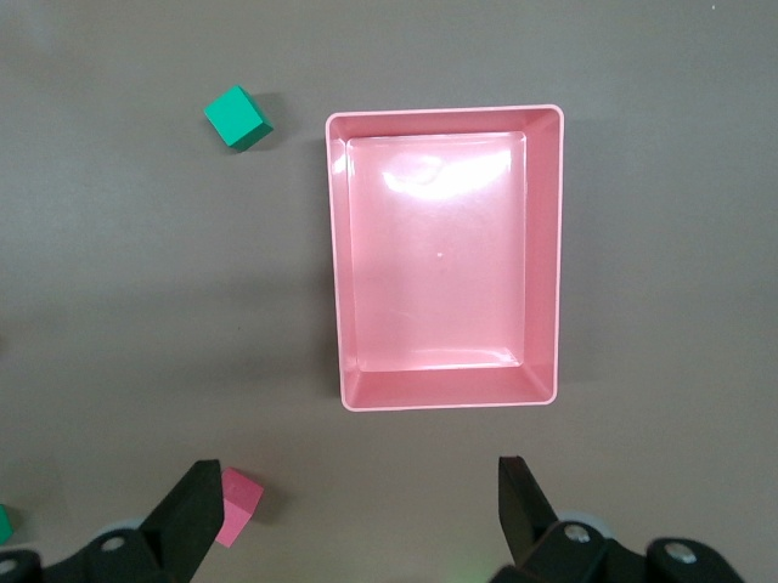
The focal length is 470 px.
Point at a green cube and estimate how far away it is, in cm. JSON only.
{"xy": [238, 120], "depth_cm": 52.2}
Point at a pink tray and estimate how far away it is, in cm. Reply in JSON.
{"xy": [446, 194], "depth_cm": 58.4}
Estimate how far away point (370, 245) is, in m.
0.598
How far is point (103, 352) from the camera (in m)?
0.627
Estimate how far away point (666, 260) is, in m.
0.596
